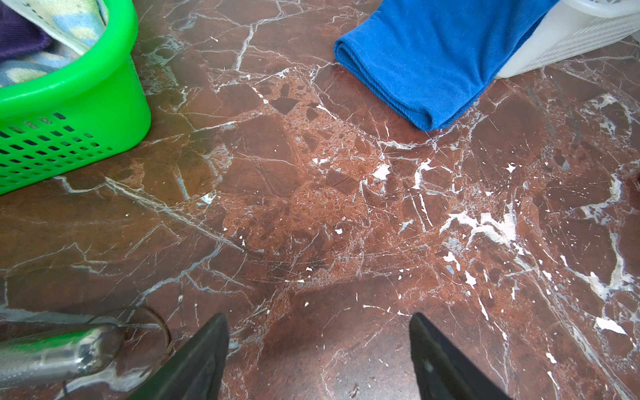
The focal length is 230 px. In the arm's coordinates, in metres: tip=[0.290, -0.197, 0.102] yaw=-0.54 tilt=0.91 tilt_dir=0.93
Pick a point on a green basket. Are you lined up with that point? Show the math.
Green basket: at (76, 115)
Where the gripper would land if lowered vertically: (302, 320)
Gap right in the image ≈ -0.158 m
Gap up in the image ≈ 0.120 m
Image right, in the arm's axes = (cos(yaw), sin(yaw)) = (cos(-0.54), sin(-0.54)) = (0.858, -0.514)
Image up, in the arm's axes = (-sin(yaw), cos(yaw)) = (0.514, 0.858)
Move = gap right × image right + gap up × image up = -0.158 × (0.858, -0.514) + 0.120 × (0.514, 0.858) = (-0.074, 0.184) m
Goal = tip + move = (0.290, -0.197) + (-0.074, 0.184) = (0.216, -0.013) m
Distance to move = √((-0.074)² + 0.184²) = 0.198 m
Lined up (within 0.02 m)? 0.198 ≥ 0.02, so no
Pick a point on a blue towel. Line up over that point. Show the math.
Blue towel: at (427, 52)
Where the gripper would land if lowered vertically: (302, 320)
Gap right in the image ≈ 0.155 m
Gap up in the image ≈ 0.288 m
Image right, in the arm's axes = (cos(yaw), sin(yaw)) = (cos(-0.54), sin(-0.54)) = (0.858, -0.514)
Image up, in the arm's axes = (-sin(yaw), cos(yaw)) = (0.514, 0.858)
Move = gap right × image right + gap up × image up = 0.155 × (0.858, -0.514) + 0.288 × (0.514, 0.858) = (0.281, 0.167) m
Goal = tip + move = (0.290, -0.197) + (0.281, 0.167) = (0.571, -0.030) m
Distance to move = √(0.281² + 0.167²) = 0.327 m
Lined up already (within 0.02 m)? 0.327 ≥ 0.02, so no
